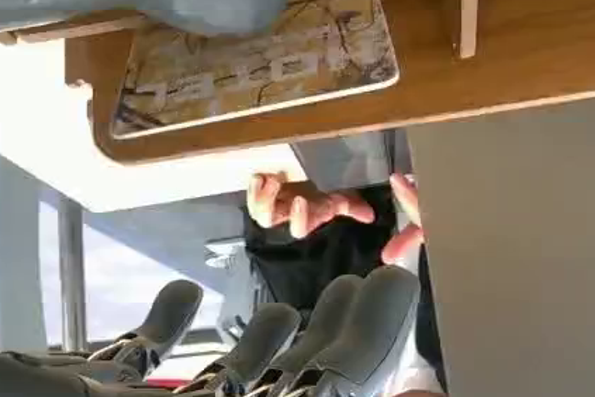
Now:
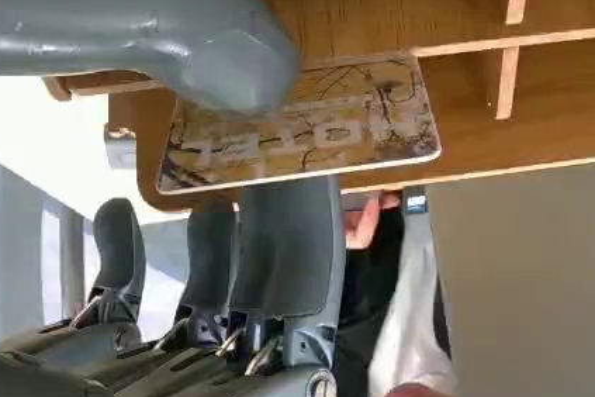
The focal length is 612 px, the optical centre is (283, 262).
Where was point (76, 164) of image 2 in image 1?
[61, 144]
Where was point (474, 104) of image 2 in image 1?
[439, 45]
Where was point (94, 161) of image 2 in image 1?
[80, 141]
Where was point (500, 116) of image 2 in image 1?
[465, 54]
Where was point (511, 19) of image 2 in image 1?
out of view
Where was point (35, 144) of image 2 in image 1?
[18, 124]
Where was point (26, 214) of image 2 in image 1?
[22, 206]
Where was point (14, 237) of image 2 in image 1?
[11, 228]
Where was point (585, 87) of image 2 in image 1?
[555, 24]
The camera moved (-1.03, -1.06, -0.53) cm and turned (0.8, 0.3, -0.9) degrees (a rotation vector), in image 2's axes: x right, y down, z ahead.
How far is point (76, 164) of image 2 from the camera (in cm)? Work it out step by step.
Same point in image 1: (61, 144)
Lens distortion: small
Without the rotation = (61, 144) rotated by (-0.8, -0.3, 0.9) degrees = (60, 149)
Shift in x = 60 − 76 = -16 px
Pixels from centre = 60 − 283 = -223 px
Depth = (focal length × move right − pixels from centre × move ahead) / shift = (612 × (-1.03) − (-223) × (-0.53)) / (-16) = (-630.36 − 118.19) / (-16) = -748.55 / (-16) = 46.8 cm
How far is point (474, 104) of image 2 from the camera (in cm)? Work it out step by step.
Same point in image 1: (439, 45)
Lens distortion: small
Without the rotation = (439, 45) rotated by (-0.8, -0.3, 0.9) degrees = (438, 57)
Shift in y = 57 − 104 = -47 px
Pixels from centre = 57 − 262 = -205 px
Depth = (focal length × move down − pixels from centre × move ahead) / shift = (612 × (-1.06) − (-205) × (-0.53)) / (-47) = (-648.72 − 108.65) / (-47) = -757.37 / (-47) = 16.1 cm
